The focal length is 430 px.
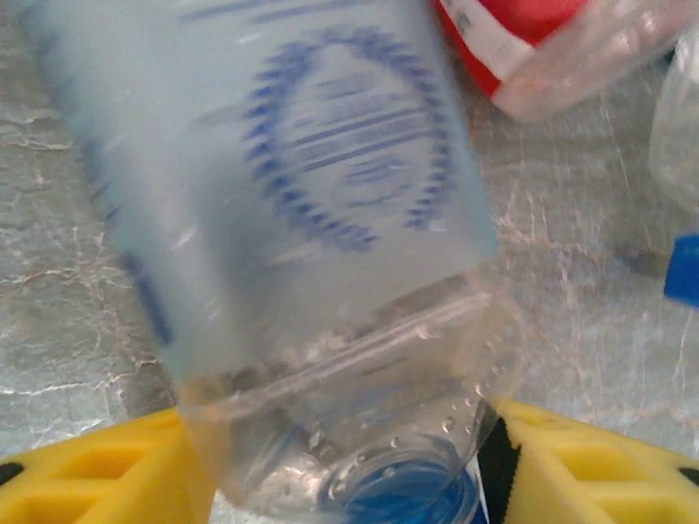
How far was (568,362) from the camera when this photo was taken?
13.0 centimetres

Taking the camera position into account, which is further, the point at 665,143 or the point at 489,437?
the point at 665,143

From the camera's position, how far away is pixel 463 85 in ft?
0.39

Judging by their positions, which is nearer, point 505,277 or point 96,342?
point 96,342

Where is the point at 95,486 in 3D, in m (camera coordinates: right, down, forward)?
(-0.035, 0.032, 0.061)

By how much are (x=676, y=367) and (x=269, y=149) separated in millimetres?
152

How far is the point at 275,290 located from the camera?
0.06m

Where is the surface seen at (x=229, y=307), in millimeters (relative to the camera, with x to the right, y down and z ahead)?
(-16, 6, 59)

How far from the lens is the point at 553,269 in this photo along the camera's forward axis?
127 mm

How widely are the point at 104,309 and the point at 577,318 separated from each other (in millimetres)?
131

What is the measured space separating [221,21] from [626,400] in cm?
15.2

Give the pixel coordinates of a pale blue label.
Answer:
[328, 197]

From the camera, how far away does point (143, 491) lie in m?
0.06

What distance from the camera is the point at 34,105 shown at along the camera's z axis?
0.315ft

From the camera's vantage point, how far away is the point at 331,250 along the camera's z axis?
0.201ft

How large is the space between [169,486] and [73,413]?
46 millimetres

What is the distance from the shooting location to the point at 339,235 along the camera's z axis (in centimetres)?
6.1

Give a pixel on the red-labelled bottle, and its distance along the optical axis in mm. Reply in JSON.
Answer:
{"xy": [513, 33], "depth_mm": 70}

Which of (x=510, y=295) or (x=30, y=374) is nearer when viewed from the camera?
(x=30, y=374)
